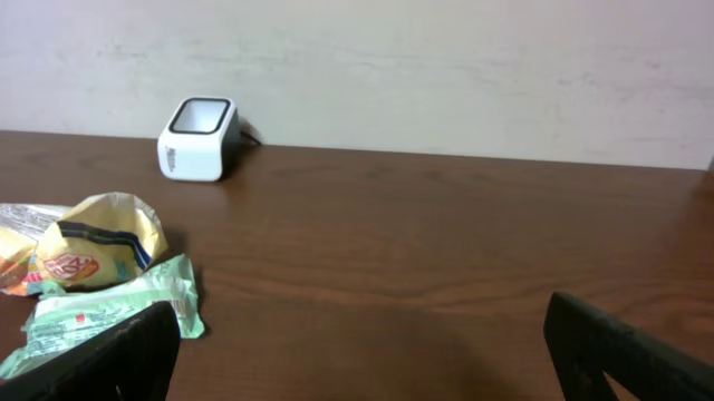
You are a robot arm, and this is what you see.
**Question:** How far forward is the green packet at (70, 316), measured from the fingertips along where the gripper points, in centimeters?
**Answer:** Roughly 12.5 centimeters.

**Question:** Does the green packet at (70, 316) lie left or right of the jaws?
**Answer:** Left for the green packet at (70, 316).

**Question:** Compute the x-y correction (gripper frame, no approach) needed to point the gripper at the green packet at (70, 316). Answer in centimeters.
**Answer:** The gripper should go 20.4 centimeters to the left and 11.3 centimeters down.

